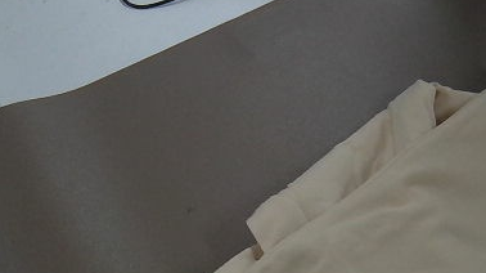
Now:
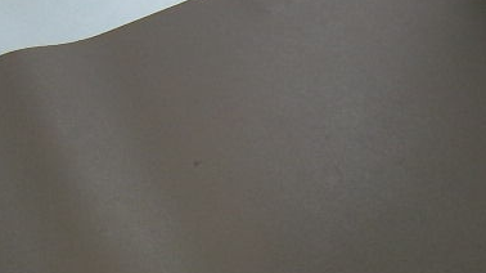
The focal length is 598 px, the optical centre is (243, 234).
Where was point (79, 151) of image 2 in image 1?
[73, 203]
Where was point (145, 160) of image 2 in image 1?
[140, 209]
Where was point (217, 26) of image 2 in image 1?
[205, 70]
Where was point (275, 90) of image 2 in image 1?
[264, 133]
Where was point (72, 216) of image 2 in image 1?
[70, 270]
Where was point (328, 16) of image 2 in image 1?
[313, 55]
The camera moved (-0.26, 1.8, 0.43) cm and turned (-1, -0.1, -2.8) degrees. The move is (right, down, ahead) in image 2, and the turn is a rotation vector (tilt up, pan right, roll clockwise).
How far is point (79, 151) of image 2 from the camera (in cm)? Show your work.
In image 1: (73, 203)
Lens distortion: small
With the camera's turn undone = (73, 203) rotated by (1, 0.1, 2.8) degrees = (76, 184)
Disparity in y = 184 − 151 = 33 px
Pixels from centre = 184 − 234 = -50 px
Depth = (focal length × move down − pixels from centre × move ahead) ÷ disparity = (598 × 1.8 − (-50) × 0.43) ÷ 33 = (1076.4 − (-21.5)) ÷ 33 = 1097.9 ÷ 33 = 33.3 cm
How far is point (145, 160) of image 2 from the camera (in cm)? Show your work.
In image 1: (140, 209)
Lens distortion: small
With the camera's turn undone = (140, 209) rotated by (1, 0.1, 2.8) degrees = (143, 194)
Disparity in y = 194 − 160 = 34 px
Pixels from centre = 194 − 234 = -40 px
Depth = (focal length × move down − pixels from centre × move ahead) ÷ disparity = (598 × 1.8 − (-40) × 0.43) ÷ 34 = (1076.4 − (-17.2)) ÷ 34 = 1093.6 ÷ 34 = 32.2 cm
